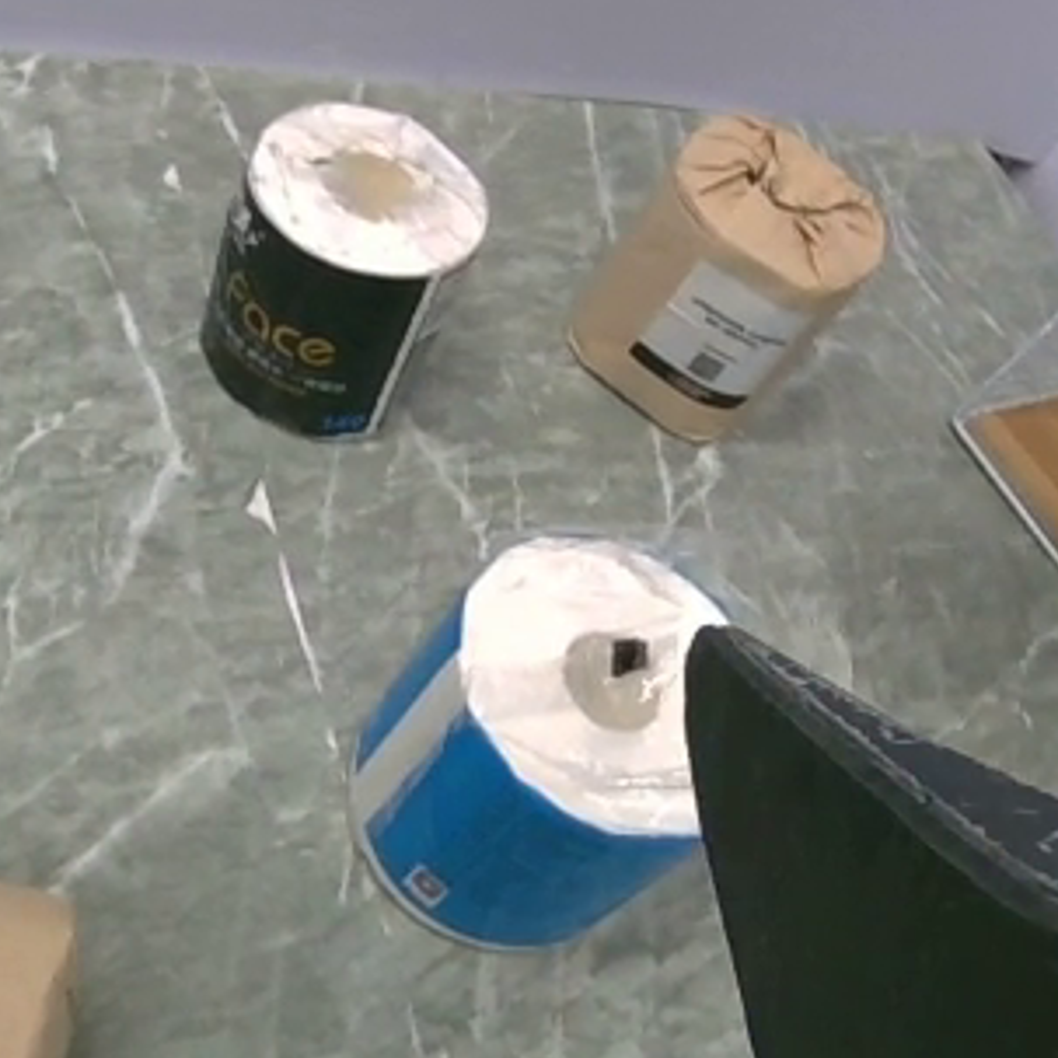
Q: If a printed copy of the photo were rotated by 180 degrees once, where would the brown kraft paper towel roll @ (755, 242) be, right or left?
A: left
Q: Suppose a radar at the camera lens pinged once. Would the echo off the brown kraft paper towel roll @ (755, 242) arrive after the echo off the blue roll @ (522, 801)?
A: yes
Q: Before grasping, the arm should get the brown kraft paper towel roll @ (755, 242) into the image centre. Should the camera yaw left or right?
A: right
